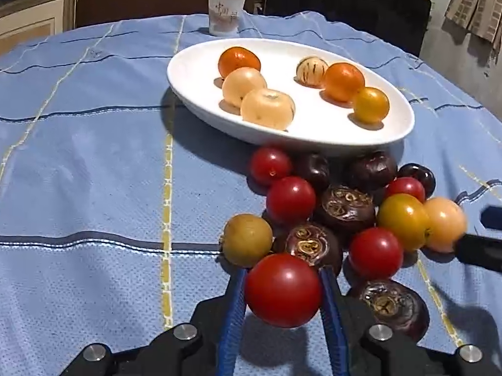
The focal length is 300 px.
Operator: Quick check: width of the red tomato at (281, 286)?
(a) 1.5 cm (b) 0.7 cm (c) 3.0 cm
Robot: c
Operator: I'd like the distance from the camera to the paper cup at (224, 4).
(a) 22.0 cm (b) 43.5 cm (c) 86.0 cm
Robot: b
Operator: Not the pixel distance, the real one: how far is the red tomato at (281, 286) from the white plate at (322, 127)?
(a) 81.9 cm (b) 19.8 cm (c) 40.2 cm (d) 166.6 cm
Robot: b
